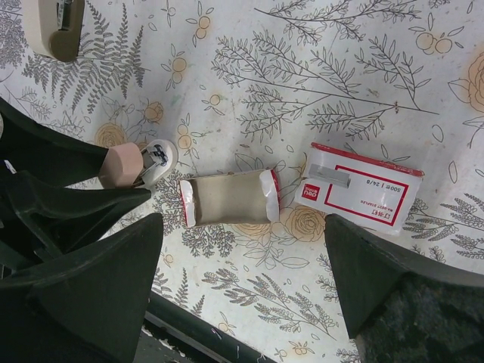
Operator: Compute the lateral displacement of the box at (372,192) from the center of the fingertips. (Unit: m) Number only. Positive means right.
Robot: 0.077
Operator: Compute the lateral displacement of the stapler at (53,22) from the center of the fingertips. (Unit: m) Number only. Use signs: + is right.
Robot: -0.161
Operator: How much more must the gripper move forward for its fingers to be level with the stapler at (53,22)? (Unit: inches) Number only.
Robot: 7.1
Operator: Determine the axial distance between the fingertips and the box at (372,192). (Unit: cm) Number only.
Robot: 2.9
